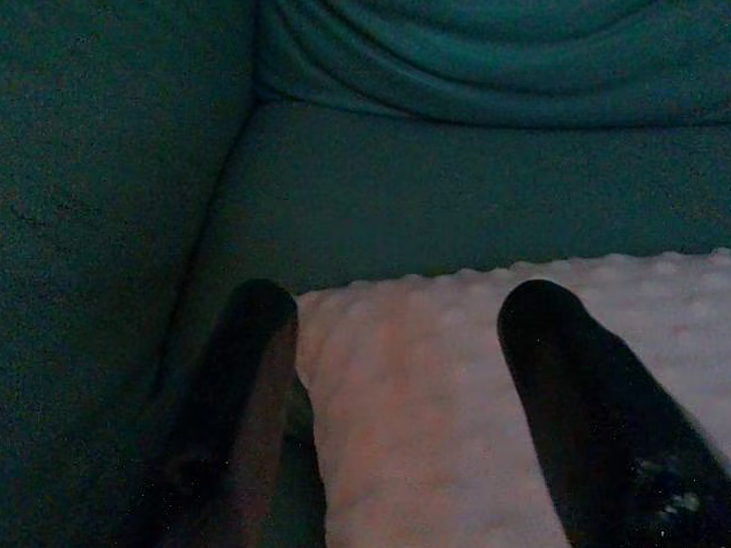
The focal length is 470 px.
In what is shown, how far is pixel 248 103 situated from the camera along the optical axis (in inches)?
12.92

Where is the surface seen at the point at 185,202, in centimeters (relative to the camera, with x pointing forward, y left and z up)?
(24.7, 9.4, 3.7)

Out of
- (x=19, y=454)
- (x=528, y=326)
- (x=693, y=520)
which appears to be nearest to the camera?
(x=693, y=520)

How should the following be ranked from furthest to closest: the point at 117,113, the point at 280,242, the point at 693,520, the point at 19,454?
the point at 280,242 > the point at 117,113 > the point at 19,454 > the point at 693,520

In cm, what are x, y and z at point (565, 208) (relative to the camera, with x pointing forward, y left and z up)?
(28.3, -12.1, 4.0)

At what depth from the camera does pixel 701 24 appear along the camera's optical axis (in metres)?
0.295

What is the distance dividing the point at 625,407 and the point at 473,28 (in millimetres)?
284

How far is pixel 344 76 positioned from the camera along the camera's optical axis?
320 mm

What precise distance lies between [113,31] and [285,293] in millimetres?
181

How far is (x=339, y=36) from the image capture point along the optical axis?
0.306 m

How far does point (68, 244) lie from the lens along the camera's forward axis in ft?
0.577

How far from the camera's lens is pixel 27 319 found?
161 mm

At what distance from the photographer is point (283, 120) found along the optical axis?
0.328 m

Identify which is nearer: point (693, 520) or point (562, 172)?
point (693, 520)

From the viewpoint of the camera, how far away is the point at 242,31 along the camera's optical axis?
0.989 feet

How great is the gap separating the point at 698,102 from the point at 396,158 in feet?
0.713

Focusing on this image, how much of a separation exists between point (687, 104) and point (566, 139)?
0.091 meters

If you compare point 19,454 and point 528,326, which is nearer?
point 528,326

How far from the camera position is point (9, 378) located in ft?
0.507

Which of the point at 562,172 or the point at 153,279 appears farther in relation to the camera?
the point at 562,172

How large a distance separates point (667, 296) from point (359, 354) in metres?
0.129

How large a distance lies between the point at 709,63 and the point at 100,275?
0.384m

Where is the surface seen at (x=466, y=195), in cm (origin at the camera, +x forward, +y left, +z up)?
(28.8, -6.2, 4.8)
